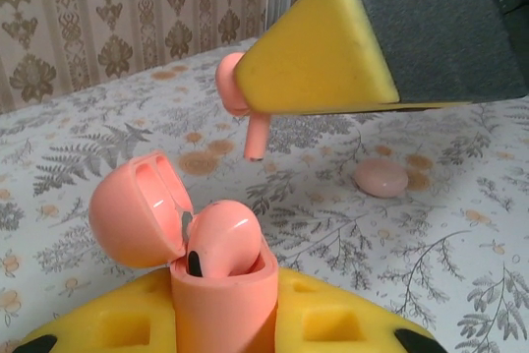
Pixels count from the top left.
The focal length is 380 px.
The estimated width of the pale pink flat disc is 49 millimeters.
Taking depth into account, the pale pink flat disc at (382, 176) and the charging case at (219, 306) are 337 millimeters apart.
